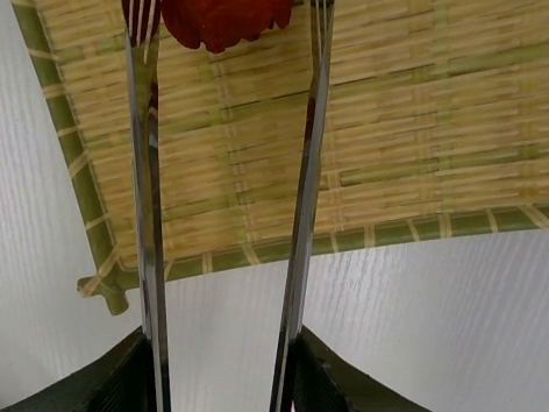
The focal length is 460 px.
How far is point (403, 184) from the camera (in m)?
0.18
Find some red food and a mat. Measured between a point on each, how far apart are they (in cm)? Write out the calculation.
Red food: at (223, 12), depth ≈ 14.1 cm
Mat: at (419, 134), depth ≈ 17.2 cm
Offset in the image plane ≈ 7.9 cm
Depth offset = 17.2 - 14.1 = 3.1 cm
Straight-line distance = √(offset in the image plane² + depth offset²) = √(7.9² + 3.1²) = 8.5 cm
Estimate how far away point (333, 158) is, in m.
0.18
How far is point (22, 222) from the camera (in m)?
0.21
